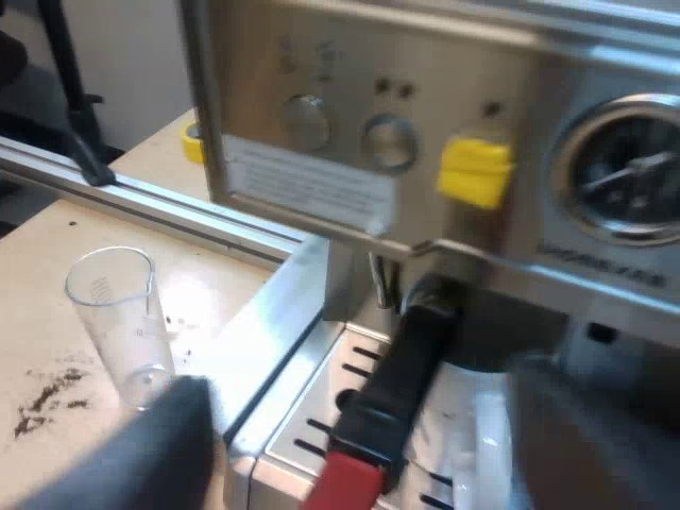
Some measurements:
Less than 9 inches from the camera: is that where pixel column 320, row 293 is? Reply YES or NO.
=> NO.
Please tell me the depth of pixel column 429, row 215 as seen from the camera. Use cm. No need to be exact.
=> ~23 centimeters.
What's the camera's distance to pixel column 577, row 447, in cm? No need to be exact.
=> ~9 centimeters.
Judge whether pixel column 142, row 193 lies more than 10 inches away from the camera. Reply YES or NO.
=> YES.
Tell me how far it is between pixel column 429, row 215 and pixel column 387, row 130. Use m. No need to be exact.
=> ~0.03 meters.
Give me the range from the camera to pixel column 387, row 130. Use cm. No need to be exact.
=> ~21 centimeters.
